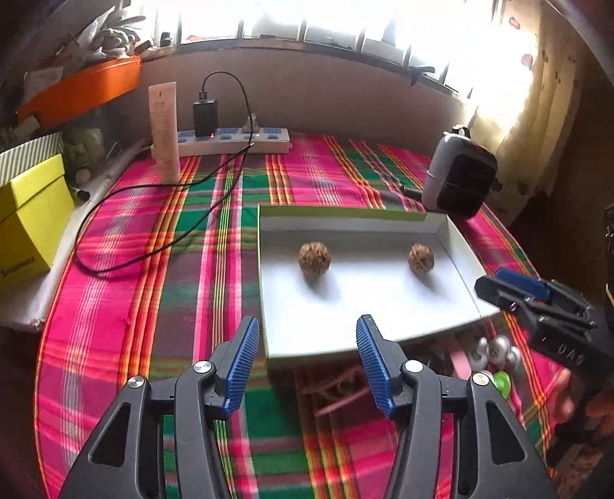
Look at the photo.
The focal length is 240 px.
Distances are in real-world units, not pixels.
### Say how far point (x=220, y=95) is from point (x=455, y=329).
57.4 cm

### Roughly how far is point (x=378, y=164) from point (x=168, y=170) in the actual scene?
37.2 cm

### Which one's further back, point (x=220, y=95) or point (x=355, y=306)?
point (x=220, y=95)

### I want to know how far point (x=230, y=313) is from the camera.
18.1 cm

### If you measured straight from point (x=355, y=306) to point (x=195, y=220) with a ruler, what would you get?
19.3 cm

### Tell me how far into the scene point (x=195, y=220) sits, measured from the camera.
24.4 cm

